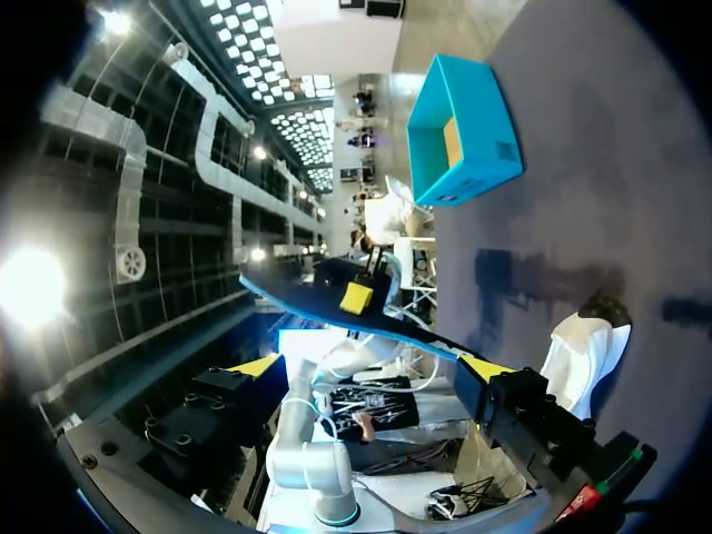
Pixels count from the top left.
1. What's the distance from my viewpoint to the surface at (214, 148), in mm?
About 4329 millimeters from the camera.
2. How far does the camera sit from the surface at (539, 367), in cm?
Its depth is about 33.7 centimeters.
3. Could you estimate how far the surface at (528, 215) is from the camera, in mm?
Estimated at 368 millimeters.
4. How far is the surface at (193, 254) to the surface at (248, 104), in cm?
Around 478.2 centimeters.
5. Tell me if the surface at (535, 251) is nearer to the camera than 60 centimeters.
yep
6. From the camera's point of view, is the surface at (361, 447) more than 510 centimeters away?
nope
